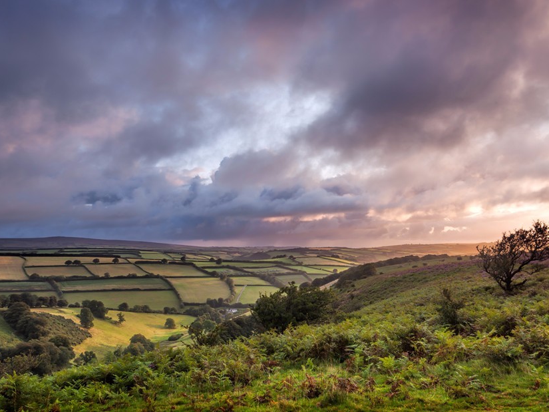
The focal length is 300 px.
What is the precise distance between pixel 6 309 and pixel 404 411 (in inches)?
3572

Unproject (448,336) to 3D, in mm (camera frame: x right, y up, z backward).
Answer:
(8017, -6015, -13355)

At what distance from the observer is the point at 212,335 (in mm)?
20468

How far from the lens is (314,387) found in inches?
359

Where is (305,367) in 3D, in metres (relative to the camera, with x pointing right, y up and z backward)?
(1.39, -7.06, -12.95)

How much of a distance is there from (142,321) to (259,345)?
68.7m

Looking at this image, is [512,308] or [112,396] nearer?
[112,396]

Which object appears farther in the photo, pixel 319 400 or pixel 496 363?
pixel 496 363

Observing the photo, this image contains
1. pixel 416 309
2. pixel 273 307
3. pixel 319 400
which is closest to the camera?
pixel 319 400

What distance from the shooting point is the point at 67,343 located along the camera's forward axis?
55.9 meters

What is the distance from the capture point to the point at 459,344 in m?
11.7

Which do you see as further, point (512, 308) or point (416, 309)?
point (416, 309)

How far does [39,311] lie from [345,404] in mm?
84244

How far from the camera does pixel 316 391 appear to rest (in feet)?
29.5

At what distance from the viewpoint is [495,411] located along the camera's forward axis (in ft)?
23.5

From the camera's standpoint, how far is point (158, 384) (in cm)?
1069

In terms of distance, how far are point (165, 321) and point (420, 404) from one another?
261ft

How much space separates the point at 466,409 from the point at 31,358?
52.9 m

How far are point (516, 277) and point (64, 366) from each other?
67619 mm

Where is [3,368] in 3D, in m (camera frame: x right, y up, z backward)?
(-30.56, -18.47, -34.92)

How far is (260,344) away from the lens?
1666cm

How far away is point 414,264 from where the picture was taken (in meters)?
77.4

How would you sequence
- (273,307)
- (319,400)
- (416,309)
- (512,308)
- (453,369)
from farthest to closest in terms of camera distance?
(273,307)
(416,309)
(512,308)
(453,369)
(319,400)
